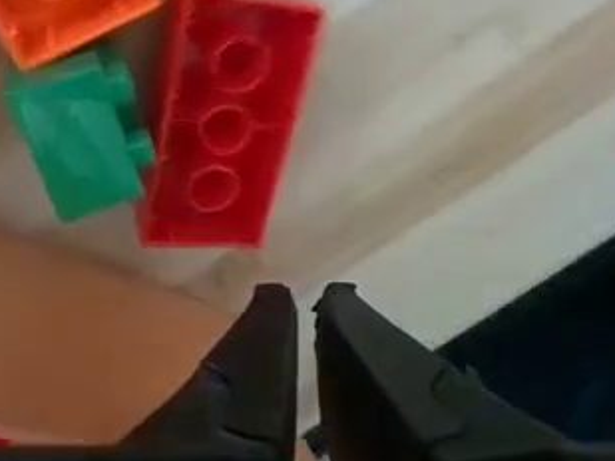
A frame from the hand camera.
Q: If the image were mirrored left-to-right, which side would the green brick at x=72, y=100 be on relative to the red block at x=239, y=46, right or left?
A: right
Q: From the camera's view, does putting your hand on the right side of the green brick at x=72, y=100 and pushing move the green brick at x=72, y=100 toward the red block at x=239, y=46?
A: no
